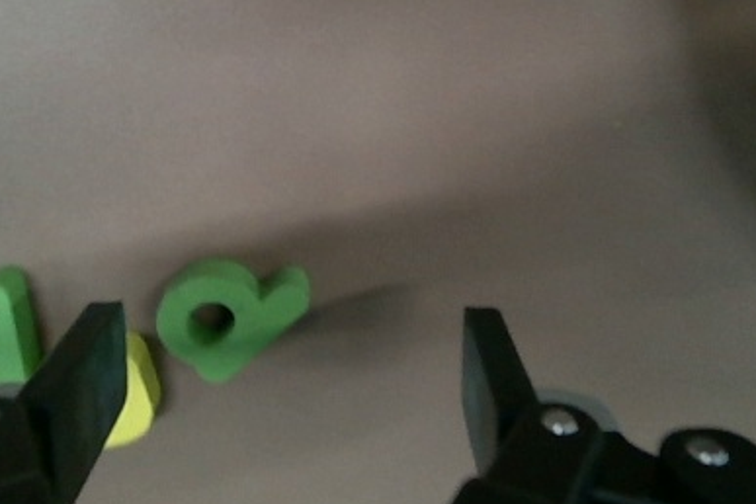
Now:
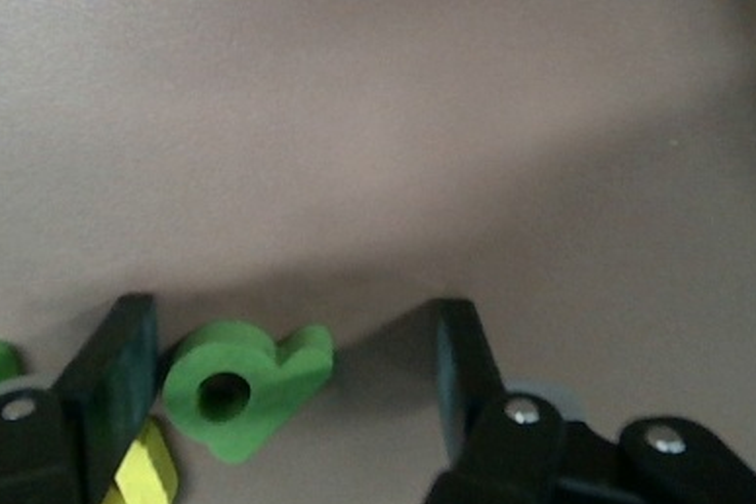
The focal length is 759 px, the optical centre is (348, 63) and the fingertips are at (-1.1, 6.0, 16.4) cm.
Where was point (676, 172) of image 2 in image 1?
[619, 148]
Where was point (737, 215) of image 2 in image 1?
[668, 188]
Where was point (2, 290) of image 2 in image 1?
[17, 221]
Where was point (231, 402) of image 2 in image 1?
[216, 328]
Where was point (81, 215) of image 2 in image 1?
[91, 159]
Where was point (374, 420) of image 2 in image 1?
[344, 352]
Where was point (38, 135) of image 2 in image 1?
[56, 86]
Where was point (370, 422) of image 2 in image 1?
[340, 353]
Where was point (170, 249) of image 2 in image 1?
[170, 193]
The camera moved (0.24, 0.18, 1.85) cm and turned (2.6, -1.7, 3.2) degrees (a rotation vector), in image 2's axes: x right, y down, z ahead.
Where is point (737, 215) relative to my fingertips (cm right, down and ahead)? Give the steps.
In image 1: (668, 188)
Lens distortion: small
Without the rotation = (668, 188) rotated by (-2.6, 1.7, -3.2) degrees = (705, 206)
Disparity in x = 705 − 737 = -32 px
Pixels from centre = 705 − 348 = 357 px
Depth = (focal length × move right − pixels from centre × move ahead) / disparity = (759 × 0.24 − 357 × 1.85) / (-32) = (182.16 − 660.45) / (-32) = -478.29 / (-32) = 14.9 cm
Right of the camera = (x − centre x) × depth / focal length = (737 − 348) × 14.9 / 759 = 7.6 cm
Down from the camera = (y − centre y) × depth / focal length = (215 − 63) × 14.9 / 759 = 3.0 cm
From the fingertips = (right, down, depth) − fingertips = (7.6, 3.0, 14.9) − (-1.1, 6.0, 16.4) = (8.7, -3.0, -1.5) cm
Between the fingers? no
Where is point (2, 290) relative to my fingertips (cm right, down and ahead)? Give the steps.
In image 1: (17, 221)
Lens distortion: small
Without the rotation = (17, 221) rotated by (-2.6, 1.7, -3.2) degrees = (50, 273)
Disparity in x = 50 − 2 = 48 px
Pixels from centre = 50 − 348 = -298 px
Depth = (focal length × move right − pixels from centre × move ahead) / disparity = (759 × 0.24 − (-298) × 1.85) / 48 = (182.16 − (-551.3)) / 48 = 733.46 / 48 = 15.3 cm
Right of the camera = (x − centre x) × depth / focal length = (2 − 348) × 15.3 / 759 = -7.0 cm
Down from the camera = (y − centre y) × depth / focal length = (290 − 63) × 15.3 / 759 = 4.6 cm
From the fingertips = (right, down, depth) − fingertips = (-7.0, 4.6, 15.3) − (-1.1, 6.0, 16.4) = (-5.9, -1.4, -1.1) cm
Between the fingers? no
